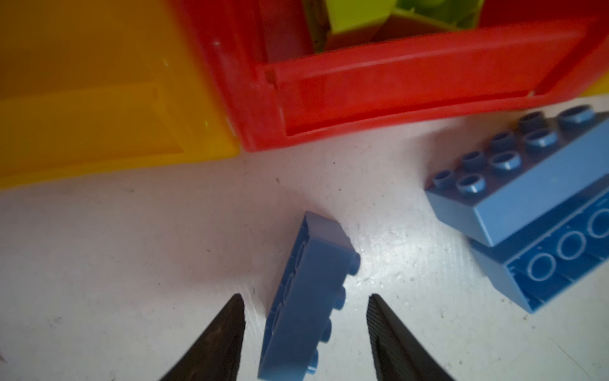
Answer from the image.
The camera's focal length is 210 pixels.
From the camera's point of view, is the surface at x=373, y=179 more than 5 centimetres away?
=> yep
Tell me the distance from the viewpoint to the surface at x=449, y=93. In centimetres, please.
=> 7
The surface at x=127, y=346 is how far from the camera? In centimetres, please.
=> 12
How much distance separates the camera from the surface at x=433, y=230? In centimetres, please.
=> 12
